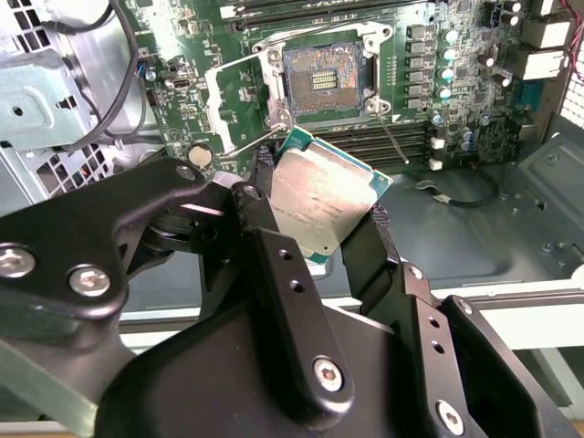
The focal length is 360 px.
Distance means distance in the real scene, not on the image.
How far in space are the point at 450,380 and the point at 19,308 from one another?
0.08 meters

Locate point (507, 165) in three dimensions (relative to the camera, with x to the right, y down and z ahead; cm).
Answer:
(17.0, -4.0, 28.1)

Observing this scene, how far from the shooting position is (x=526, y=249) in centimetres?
23.5

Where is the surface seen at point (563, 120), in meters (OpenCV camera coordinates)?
(0.192, -0.068, 0.252)

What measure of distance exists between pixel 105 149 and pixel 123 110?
1.74 inches

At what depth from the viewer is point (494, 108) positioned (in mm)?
290

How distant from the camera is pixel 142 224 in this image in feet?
0.29

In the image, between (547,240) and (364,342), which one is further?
(547,240)

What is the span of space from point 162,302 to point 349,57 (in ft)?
0.71

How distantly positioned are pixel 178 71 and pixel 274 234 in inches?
9.27

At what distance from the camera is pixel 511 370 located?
91mm

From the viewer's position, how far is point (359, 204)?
147 millimetres

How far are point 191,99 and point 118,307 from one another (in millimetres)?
261

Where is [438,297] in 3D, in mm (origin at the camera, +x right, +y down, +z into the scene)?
(83, 45, 202)

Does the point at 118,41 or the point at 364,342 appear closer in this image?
the point at 364,342

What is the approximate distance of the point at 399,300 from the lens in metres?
0.11

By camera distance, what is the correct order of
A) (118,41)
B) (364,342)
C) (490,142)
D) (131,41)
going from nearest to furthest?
(364,342) < (131,41) < (118,41) < (490,142)

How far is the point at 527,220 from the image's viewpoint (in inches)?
9.84

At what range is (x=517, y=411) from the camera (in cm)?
8.4

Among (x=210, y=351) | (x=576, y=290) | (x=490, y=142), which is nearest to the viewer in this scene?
(x=210, y=351)

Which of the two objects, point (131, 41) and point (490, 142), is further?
point (490, 142)

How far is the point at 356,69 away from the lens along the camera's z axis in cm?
27.2

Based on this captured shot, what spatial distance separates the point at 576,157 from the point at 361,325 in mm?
229
